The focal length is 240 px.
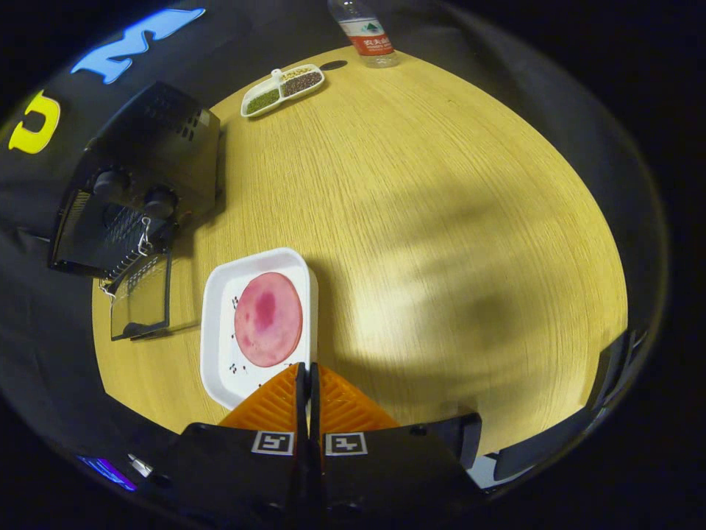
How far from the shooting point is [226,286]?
20.3 cm

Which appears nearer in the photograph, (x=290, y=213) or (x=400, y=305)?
(x=400, y=305)

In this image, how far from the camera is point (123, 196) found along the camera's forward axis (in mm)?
147

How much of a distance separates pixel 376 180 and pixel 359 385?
199 mm

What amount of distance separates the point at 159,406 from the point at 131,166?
1.274 ft

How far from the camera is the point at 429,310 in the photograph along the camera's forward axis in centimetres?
15.8

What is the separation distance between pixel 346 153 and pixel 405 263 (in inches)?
6.11

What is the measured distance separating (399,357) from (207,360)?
6.80 inches

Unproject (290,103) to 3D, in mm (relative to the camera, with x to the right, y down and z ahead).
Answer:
(-90, -316, 298)

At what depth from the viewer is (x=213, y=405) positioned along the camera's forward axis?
179 millimetres

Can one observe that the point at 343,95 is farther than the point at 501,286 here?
Yes

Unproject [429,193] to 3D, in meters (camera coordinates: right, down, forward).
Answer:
(0.068, -0.070, 0.188)

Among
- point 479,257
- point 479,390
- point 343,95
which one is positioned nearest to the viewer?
point 479,390

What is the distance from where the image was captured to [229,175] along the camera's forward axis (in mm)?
287

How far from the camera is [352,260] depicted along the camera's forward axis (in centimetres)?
19.0

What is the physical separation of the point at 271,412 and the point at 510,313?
0.162 metres

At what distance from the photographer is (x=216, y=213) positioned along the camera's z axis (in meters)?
0.273

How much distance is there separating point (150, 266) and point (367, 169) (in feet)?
1.212

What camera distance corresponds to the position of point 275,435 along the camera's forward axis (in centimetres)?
5.7

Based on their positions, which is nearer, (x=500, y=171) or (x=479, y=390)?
(x=479, y=390)

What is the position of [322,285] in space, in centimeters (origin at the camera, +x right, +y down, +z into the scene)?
(-2.4, 1.9, 19.0)

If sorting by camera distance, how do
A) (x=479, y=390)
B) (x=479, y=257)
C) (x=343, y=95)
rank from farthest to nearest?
(x=343, y=95)
(x=479, y=257)
(x=479, y=390)

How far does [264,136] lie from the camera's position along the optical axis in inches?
11.42
